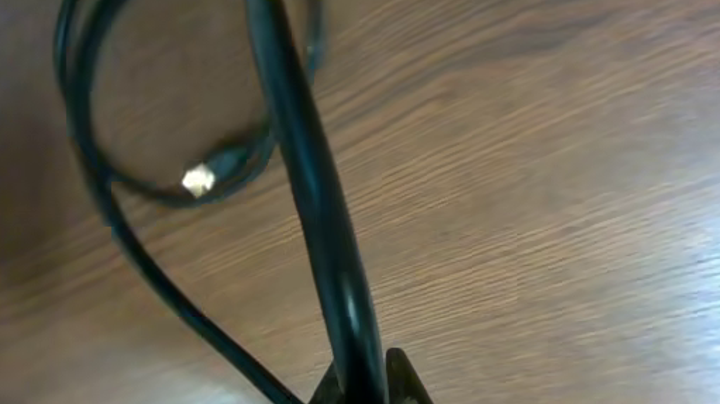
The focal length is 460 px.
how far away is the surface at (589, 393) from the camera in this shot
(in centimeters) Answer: 20.7 centimeters
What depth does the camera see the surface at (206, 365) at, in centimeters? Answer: 28.2 centimeters
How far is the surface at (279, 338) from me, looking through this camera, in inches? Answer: 10.2 inches
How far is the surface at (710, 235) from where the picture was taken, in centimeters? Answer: 17.6 centimeters
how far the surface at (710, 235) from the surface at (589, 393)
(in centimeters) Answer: 8.9 centimeters
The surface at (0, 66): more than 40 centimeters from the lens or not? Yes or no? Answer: No
